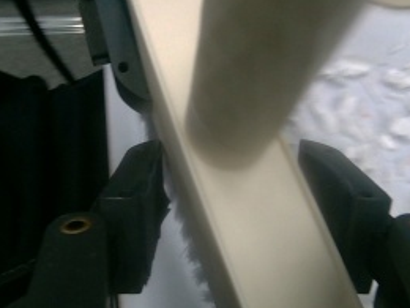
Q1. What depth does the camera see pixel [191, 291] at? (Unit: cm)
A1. 17.5cm.

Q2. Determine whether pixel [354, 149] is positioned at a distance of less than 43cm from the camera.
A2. yes

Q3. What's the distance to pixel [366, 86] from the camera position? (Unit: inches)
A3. Its depth is about 10.6in.

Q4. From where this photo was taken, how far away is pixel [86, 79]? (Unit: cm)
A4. Approximately 32.4cm.

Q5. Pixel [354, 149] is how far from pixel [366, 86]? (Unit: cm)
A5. 6.7cm

